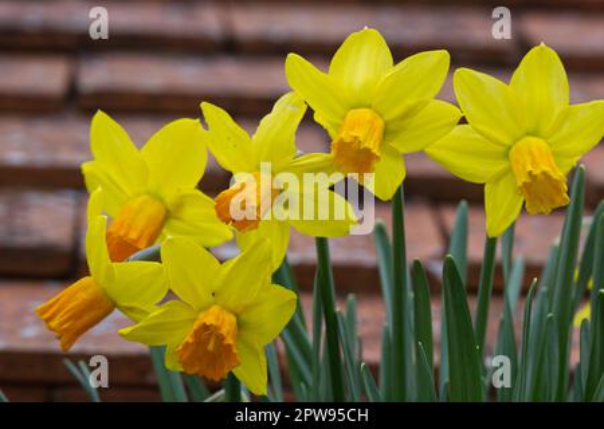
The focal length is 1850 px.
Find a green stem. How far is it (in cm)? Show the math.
Location: (397, 296)
Opposite edges: (397, 398), (400, 187)
Size in pixels = √((400 - 397)² + (398 - 187)²) = 211 px
Actual size ≈ 9.7 cm
Depth = focal length · actual size / size in pixels = 1850 · 9.7 / 211 = 85.0 cm
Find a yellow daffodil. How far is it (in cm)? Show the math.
Location: (266, 182)
Opposite edges: (208, 103), (310, 235)
Size in pixels = √((310 - 208)² + (235 - 103)²) = 167 px
Actual size ≈ 6.8 cm
Depth = focal length · actual size / size in pixels = 1850 · 6.8 / 167 = 75.3 cm
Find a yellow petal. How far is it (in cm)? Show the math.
Location: (541, 89)
Opposite edges: (541, 44), (541, 136)
Size in pixels = 136 - 44 = 92 px
Actual size ≈ 3.7 cm
Depth = focal length · actual size / size in pixels = 1850 · 3.7 / 92 = 74.4 cm
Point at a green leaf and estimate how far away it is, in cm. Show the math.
Location: (567, 279)
Opposite edges: (559, 400), (580, 166)
Size in pixels = √((580 - 559)² + (400 - 166)²) = 235 px
Actual size ≈ 11.5 cm
Depth = focal length · actual size / size in pixels = 1850 · 11.5 / 235 = 90.5 cm
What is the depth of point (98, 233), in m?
0.764
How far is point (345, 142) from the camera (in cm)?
72.3
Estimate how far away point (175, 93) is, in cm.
136.3
